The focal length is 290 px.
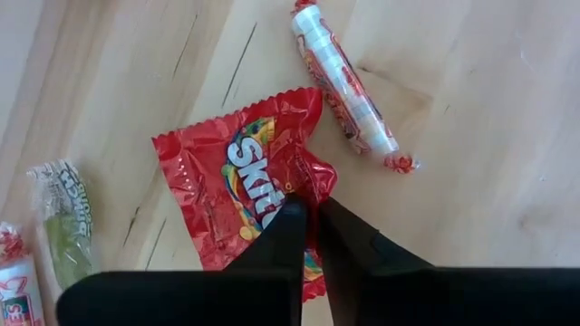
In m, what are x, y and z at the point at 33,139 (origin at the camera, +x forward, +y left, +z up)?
(0.116, 0.102, 0.008)

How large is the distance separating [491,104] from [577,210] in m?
0.055

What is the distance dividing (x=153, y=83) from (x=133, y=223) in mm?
56

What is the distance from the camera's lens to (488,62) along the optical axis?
113 millimetres

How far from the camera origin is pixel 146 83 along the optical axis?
115 mm

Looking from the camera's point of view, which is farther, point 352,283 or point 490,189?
point 490,189

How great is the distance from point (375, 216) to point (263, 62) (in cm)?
7.5

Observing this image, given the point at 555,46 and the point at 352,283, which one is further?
the point at 555,46

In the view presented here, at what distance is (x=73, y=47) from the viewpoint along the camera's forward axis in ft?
0.373

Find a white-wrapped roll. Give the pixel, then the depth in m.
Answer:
(344, 86), 0.103 m

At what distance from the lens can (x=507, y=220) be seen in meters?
0.117

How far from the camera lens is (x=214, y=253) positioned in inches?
4.24

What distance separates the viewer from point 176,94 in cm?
11.5

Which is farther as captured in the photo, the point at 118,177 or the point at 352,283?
the point at 118,177

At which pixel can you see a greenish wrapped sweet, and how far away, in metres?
[63,222], 0.118 metres

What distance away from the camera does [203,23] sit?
11.3cm

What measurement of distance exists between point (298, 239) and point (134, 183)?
0.079 meters

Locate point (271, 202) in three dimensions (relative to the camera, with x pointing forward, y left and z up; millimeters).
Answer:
(106, 6, -15)

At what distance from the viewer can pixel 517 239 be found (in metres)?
0.118
